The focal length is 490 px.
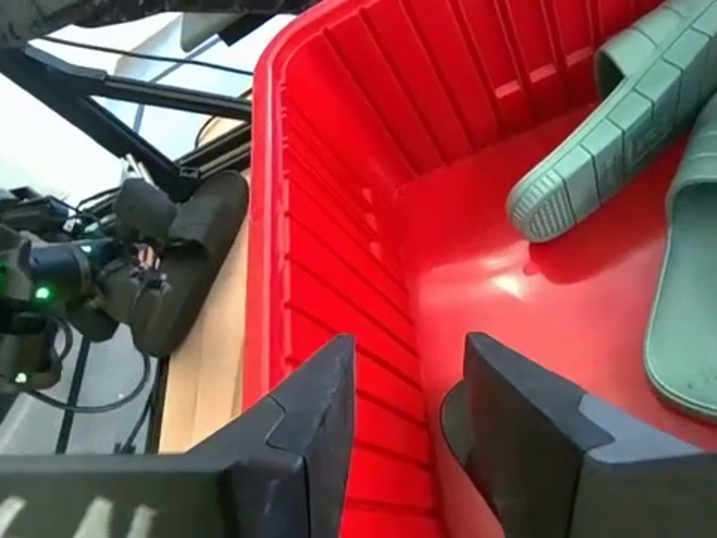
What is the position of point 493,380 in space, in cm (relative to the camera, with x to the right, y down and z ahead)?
(2.4, 2.0, 8.4)

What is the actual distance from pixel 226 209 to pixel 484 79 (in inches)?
13.96

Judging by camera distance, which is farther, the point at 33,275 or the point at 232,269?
the point at 232,269

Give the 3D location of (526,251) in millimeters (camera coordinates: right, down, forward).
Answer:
(146, -15, 418)

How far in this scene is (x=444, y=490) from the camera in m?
0.361

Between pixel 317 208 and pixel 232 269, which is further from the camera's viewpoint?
pixel 232 269

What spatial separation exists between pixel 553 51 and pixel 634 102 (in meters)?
0.101

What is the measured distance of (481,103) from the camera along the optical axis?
17.41 inches

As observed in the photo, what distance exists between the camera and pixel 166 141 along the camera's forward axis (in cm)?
71.2

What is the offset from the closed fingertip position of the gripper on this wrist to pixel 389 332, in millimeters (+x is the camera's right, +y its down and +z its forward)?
(12, 31, 273)

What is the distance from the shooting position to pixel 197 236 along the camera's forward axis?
582 millimetres

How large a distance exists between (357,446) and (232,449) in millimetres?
236

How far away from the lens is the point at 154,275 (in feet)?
1.539

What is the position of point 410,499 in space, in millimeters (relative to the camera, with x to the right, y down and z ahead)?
(34, 151, 314)

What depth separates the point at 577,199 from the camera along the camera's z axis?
0.372 metres

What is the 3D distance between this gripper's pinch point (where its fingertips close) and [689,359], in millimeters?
276

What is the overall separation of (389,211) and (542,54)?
0.194m

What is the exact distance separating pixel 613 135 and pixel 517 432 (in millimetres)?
325

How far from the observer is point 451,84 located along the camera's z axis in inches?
16.70

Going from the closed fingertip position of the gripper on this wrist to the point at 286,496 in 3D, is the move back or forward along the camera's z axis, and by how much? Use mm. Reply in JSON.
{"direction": "back", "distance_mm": 59}

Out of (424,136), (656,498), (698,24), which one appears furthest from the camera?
(424,136)

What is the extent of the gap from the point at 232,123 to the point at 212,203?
0.174m

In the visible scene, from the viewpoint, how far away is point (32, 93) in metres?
0.552

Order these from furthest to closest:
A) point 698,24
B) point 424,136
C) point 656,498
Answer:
point 424,136
point 698,24
point 656,498

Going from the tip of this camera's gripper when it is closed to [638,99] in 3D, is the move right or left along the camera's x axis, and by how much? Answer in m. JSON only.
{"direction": "right", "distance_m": 0.183}

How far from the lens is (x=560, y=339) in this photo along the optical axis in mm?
371

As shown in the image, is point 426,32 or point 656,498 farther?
point 426,32
